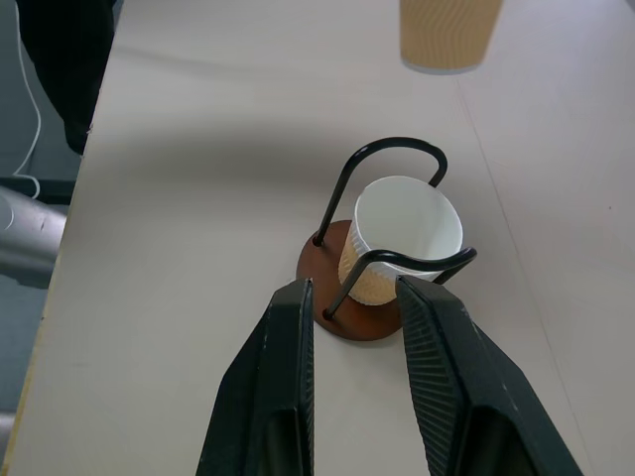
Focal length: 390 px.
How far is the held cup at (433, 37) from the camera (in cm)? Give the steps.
True size ≈ 5.6 cm
Endpoints: (400, 37), (491, 37)
Apparent size = 491 - 400 = 91 px
Depth = focal length * true size / apparent size = 390 * 5.6 / 91 = 24.0 cm
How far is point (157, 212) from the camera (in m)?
0.321
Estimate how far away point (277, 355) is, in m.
0.069
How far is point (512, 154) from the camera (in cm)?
43.6
